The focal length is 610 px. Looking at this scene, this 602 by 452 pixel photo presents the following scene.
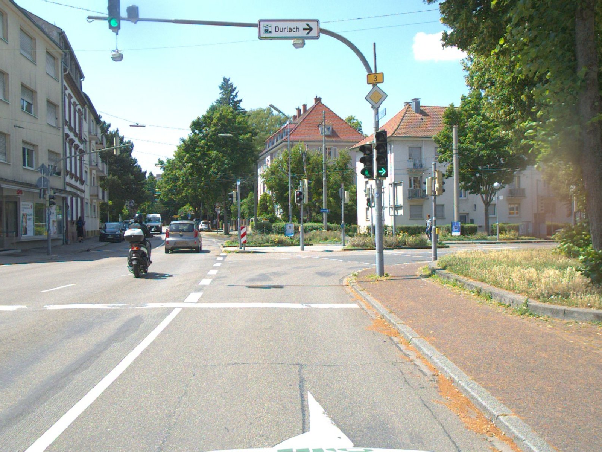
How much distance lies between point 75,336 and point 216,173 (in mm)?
54121

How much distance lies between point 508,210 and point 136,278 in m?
58.1

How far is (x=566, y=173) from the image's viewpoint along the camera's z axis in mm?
10015

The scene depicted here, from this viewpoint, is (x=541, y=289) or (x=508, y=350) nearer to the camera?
(x=508, y=350)

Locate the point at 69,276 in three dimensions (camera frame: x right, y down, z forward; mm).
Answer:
(-6233, 1288, 16257)

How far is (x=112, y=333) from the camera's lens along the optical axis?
7.99 m

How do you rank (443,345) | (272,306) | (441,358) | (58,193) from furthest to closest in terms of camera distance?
(58,193)
(272,306)
(443,345)
(441,358)

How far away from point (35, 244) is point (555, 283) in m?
31.5

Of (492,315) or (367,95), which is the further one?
(367,95)

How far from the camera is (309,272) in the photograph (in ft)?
55.9

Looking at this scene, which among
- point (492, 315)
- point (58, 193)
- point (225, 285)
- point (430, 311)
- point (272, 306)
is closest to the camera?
point (492, 315)

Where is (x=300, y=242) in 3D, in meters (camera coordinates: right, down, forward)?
(-0.03, 0.90, 35.57)

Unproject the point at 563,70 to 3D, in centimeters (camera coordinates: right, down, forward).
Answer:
(422, -238, 979)

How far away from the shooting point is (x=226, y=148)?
6479 centimetres

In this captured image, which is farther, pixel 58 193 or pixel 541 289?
pixel 58 193

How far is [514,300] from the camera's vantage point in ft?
31.3

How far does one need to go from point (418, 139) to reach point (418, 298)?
55130mm

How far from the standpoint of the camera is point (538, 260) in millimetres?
14192

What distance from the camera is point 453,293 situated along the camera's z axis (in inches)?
442

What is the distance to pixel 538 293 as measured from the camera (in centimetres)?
951

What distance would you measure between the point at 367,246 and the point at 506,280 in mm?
20124

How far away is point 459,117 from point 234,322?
47.5m

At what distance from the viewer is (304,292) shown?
1250cm
